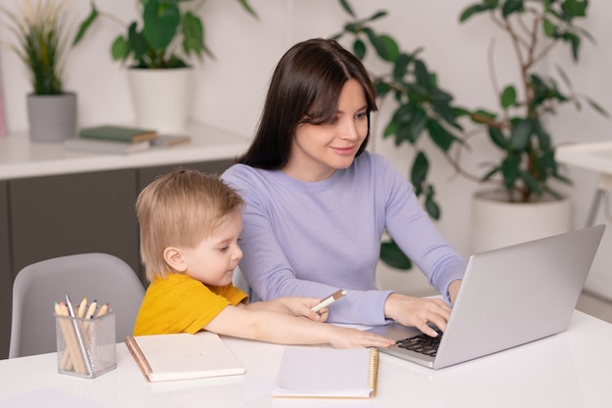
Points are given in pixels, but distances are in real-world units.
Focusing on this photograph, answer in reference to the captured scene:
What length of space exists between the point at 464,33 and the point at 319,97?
8.17 feet

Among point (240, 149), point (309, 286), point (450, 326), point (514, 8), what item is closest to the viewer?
point (450, 326)

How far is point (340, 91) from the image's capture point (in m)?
2.09

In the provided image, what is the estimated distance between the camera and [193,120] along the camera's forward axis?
3805mm

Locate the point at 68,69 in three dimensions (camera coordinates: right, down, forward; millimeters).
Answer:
(-877, -496, 3559)

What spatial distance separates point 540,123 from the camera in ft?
13.5

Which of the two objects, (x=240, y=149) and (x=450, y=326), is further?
(x=240, y=149)

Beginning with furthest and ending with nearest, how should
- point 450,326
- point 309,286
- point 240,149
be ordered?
1. point 240,149
2. point 309,286
3. point 450,326

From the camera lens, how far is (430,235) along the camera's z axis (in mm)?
2277

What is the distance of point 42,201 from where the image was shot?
10.0 feet

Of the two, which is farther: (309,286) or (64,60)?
(64,60)

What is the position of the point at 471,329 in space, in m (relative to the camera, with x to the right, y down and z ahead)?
(0.29, 0.22, 1.67)

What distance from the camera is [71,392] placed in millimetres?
1582

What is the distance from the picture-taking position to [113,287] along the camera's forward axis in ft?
7.20

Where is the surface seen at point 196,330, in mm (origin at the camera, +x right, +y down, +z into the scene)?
(-206, 238, 1818)

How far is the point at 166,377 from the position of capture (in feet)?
5.32

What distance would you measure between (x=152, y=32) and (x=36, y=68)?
1.41 ft

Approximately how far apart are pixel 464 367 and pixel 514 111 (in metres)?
3.11

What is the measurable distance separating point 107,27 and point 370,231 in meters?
1.72

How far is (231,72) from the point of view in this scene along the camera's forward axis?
387 cm

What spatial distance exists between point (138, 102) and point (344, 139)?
1.55 metres

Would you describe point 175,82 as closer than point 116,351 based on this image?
No

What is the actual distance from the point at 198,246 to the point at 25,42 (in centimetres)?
191
